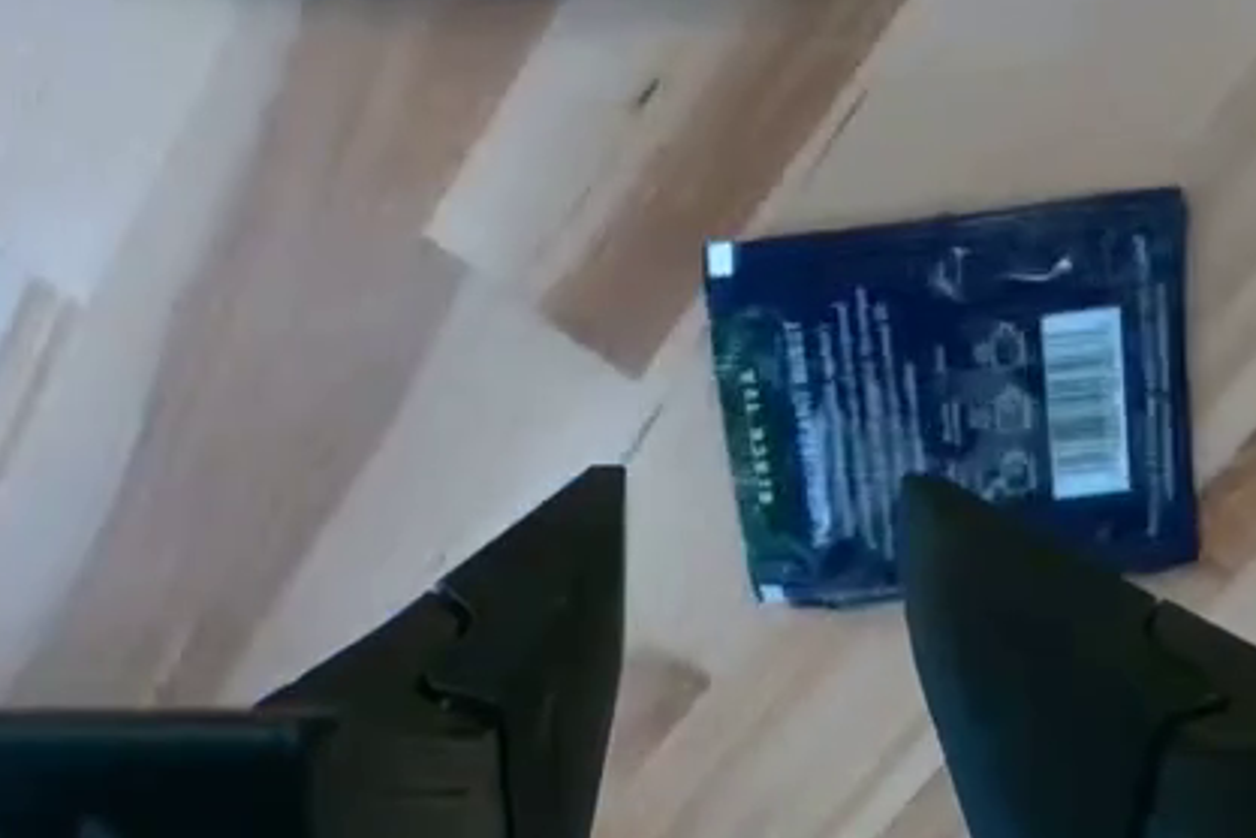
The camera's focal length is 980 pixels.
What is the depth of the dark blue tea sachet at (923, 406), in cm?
16.1
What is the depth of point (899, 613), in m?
0.176
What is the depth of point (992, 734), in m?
0.083
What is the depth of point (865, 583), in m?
0.170
